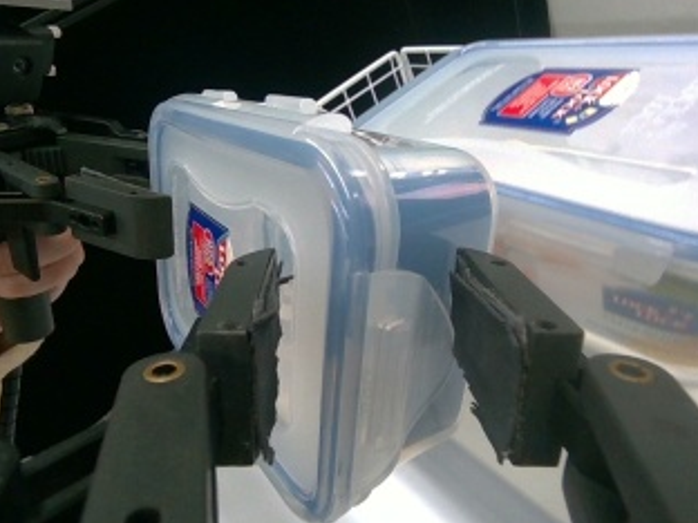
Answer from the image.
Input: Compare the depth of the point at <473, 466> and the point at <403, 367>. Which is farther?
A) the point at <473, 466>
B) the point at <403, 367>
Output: A)
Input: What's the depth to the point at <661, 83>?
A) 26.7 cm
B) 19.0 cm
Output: B)
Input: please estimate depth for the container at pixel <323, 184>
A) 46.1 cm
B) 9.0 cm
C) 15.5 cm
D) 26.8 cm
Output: B)
